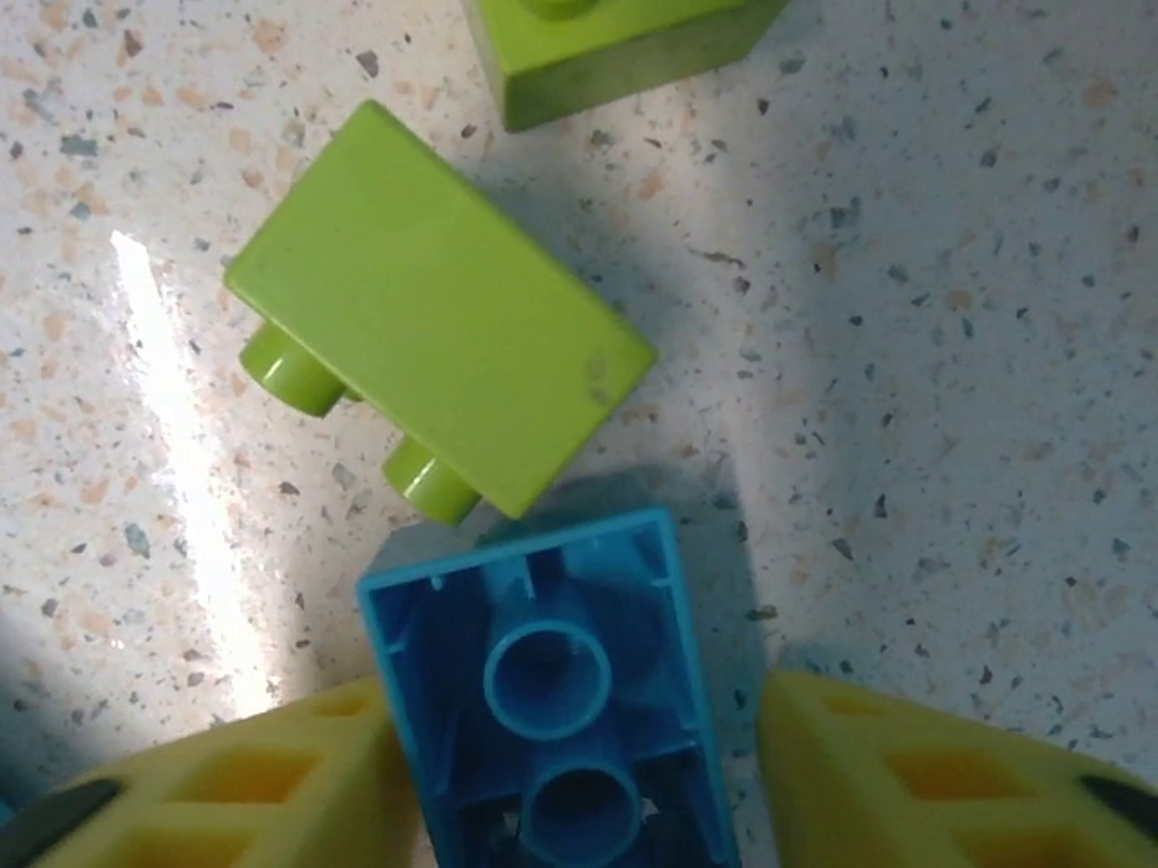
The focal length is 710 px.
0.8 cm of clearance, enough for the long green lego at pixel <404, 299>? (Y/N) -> N
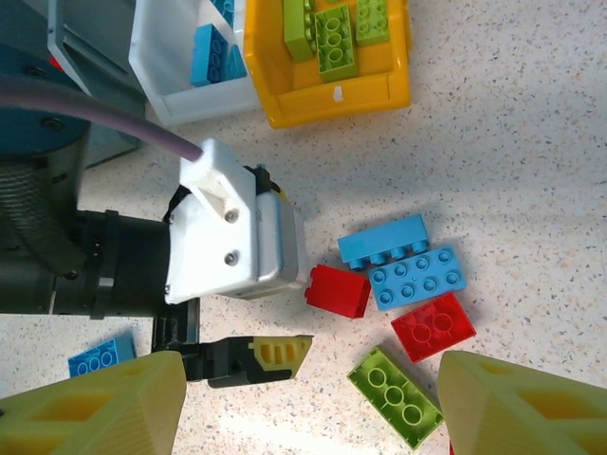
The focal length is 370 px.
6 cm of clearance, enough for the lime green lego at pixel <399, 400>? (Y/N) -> Y
